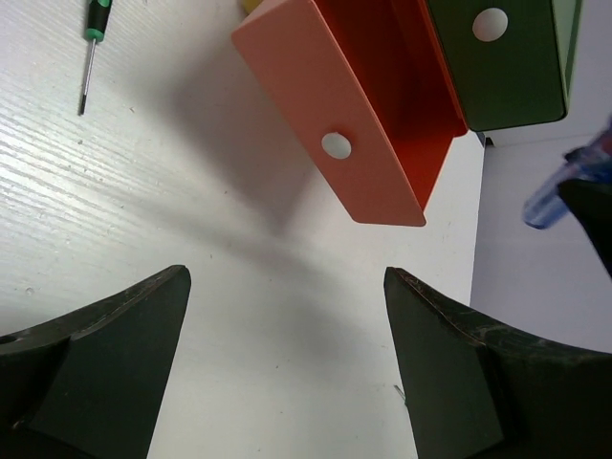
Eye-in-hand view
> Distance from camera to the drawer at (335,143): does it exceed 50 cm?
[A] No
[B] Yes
[A]
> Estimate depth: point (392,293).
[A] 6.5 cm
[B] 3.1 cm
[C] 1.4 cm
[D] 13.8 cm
[D]
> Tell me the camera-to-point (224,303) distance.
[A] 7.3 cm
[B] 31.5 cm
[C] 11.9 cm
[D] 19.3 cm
[B]
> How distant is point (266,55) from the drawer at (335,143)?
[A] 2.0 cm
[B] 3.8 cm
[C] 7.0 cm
[C]
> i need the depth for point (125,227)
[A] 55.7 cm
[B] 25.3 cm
[B]
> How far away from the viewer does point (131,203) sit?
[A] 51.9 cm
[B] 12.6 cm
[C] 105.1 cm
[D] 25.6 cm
[D]
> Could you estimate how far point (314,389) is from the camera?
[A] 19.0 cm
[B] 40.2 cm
[B]
